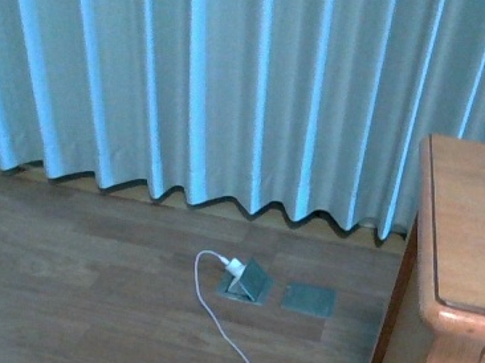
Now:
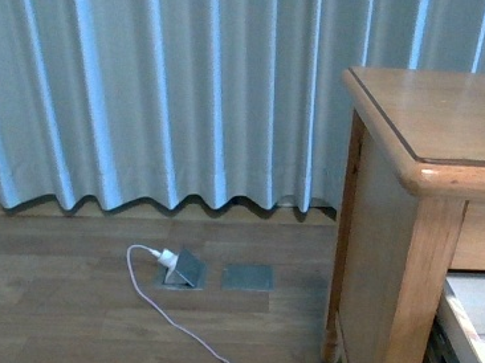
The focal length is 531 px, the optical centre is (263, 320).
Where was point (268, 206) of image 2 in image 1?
[347, 226]
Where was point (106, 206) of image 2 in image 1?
[191, 200]
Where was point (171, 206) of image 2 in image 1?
[252, 210]
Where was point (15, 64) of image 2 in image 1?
[128, 56]
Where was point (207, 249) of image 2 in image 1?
[276, 262]
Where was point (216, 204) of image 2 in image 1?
[296, 217]
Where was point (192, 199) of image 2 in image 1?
[275, 205]
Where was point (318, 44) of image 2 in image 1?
[427, 74]
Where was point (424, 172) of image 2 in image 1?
[442, 315]
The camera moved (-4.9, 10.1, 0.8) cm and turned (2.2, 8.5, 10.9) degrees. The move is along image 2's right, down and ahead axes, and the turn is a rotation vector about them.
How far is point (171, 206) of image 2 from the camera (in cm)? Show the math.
Same point in image 1: (252, 210)
Lens distortion: small
With the camera's turn undone = (252, 210) rotated by (-2.2, -8.5, -10.9) degrees = (154, 241)
Shift in y = 241 - 206 = 35 px
Pixels from centre = 241 - 320 = -79 px
Depth = (focal length · move down - pixels from centre · move ahead) / shift = (531 · 10.1 - (-79) · 0.8) / 35 = (5363.1 - (-63.2)) / 35 = 5426.3 / 35 = 155.0 cm
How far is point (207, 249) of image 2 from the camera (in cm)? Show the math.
Same point in image 1: (276, 262)
Lens distortion: small
With the camera's turn undone = (276, 262) rotated by (-2.2, -8.5, -10.9) degrees = (188, 288)
Shift in y = 288 - 249 = 39 px
Pixels from centre = 288 - 320 = -32 px
Depth = (focal length · move down - pixels from centre · move ahead) / shift = (531 · 10.1 - (-32) · 0.8) / 39 = (5363.1 - (-25.6)) / 39 = 5388.7 / 39 = 138.2 cm
